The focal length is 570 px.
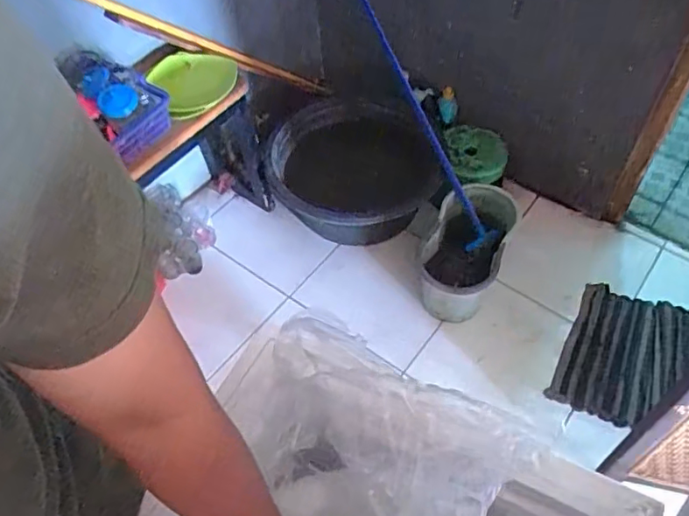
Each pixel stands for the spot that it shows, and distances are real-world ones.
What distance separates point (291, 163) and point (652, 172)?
1177mm

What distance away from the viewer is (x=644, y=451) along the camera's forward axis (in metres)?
1.036

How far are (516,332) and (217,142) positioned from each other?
3.496ft

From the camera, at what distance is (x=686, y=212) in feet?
5.494

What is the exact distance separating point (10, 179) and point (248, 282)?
1491 millimetres

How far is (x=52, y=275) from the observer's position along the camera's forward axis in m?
0.275

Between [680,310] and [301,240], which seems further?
[301,240]

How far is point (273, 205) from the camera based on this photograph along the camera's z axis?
5.922 feet

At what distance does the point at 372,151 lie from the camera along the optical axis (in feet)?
5.870

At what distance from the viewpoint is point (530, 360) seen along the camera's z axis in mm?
1481

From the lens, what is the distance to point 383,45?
1646mm

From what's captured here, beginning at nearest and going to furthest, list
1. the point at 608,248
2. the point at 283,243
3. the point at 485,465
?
the point at 485,465, the point at 608,248, the point at 283,243

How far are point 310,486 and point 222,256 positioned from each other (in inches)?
48.26

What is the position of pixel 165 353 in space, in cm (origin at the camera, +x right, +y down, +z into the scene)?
(-11.6, 6.2, 37.9)

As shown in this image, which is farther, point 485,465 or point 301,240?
point 301,240

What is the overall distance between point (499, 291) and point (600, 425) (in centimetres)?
43.4

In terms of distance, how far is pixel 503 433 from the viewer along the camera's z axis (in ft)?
1.667

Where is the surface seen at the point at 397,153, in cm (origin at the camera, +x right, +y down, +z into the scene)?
(16.1, -32.0, 173.0)

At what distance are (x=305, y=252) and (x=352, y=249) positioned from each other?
0.491 feet

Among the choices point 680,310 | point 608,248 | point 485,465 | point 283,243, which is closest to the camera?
point 485,465

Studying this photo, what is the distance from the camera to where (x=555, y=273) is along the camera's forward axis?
1.605m

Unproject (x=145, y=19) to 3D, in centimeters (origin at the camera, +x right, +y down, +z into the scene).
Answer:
(-46.8, -56.4, 137.5)

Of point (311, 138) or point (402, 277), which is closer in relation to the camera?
point (402, 277)
